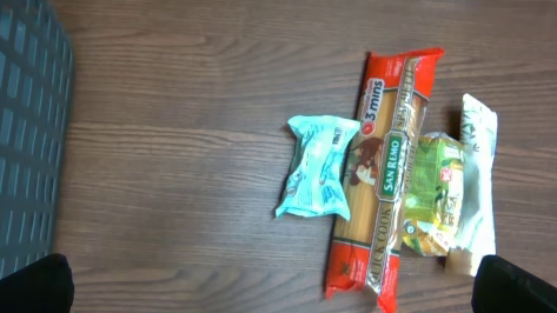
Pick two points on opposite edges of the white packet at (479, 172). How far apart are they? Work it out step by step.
Physical span ≈ 20.1 cm
Edges: (469, 274), (486, 106)
Span in pixels = √((486 − 469)² + (274 − 106)²) = 169 px
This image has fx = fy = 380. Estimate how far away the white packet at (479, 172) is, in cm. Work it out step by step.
Distance from the camera = focal length × physical span ÷ span in pixels = 380 × 20.1 ÷ 169 = 45.2 cm
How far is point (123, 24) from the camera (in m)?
0.480
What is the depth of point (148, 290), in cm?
41.8
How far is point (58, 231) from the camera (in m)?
0.422
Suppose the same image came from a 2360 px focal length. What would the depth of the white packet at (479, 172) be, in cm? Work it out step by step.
Distance from the camera = focal length × physical span ÷ span in pixels = 2360 × 20.1 ÷ 169 = 280.7 cm
